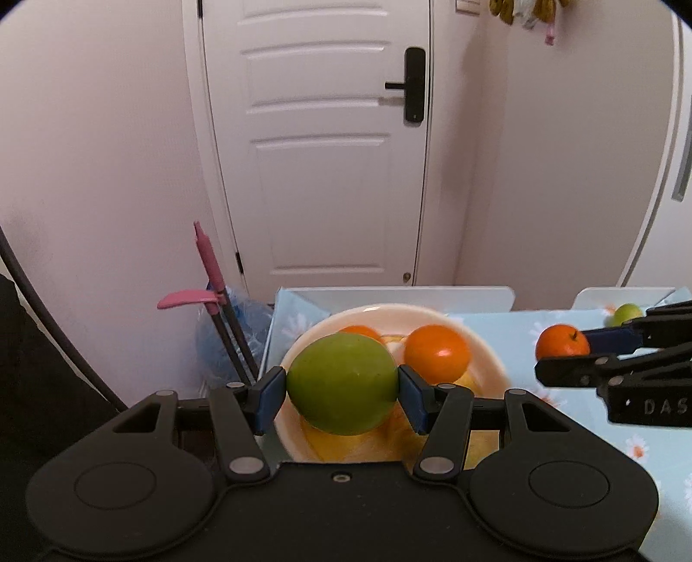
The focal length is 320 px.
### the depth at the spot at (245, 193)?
Somewhere near 115.5 centimetres.

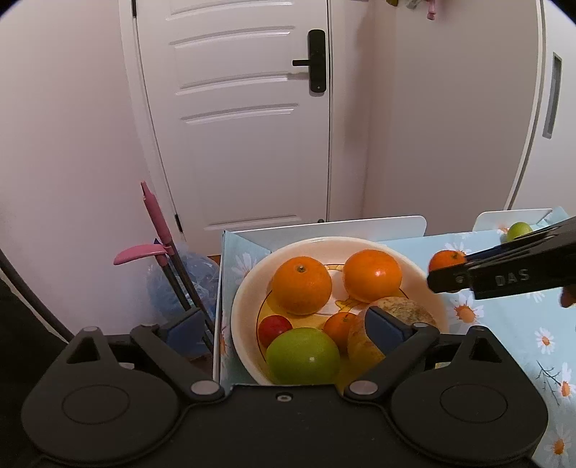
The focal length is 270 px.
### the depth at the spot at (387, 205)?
Somewhere near 107.3 centimetres.

